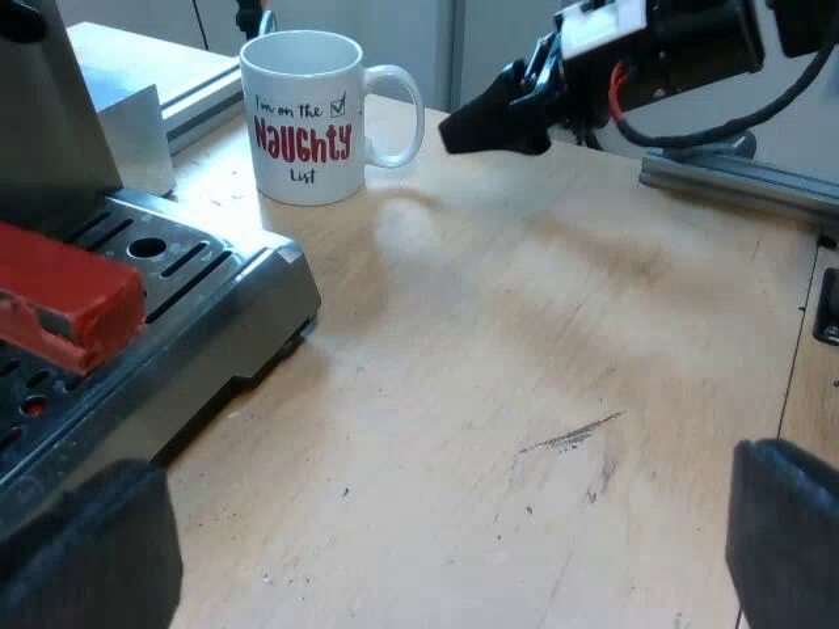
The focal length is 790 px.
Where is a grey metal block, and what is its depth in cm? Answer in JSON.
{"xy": [131, 131], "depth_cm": 51.2}
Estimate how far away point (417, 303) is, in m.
0.484
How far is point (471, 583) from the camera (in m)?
0.336
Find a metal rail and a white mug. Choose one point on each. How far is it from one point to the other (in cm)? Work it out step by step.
Metal rail: at (741, 177), depth ≈ 58.0 cm
White mug: at (304, 118), depth ≈ 51.5 cm
Gap in the image plane ≈ 30.7 cm
Depth gap = 58.0 - 51.5 = 6.5 cm
Total distance = √(gap in the image plane² + depth gap²) = √(30.7² + 6.5²) = 31.4 cm
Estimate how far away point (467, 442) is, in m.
0.398
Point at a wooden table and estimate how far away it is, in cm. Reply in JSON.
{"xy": [525, 367], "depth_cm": 44.3}
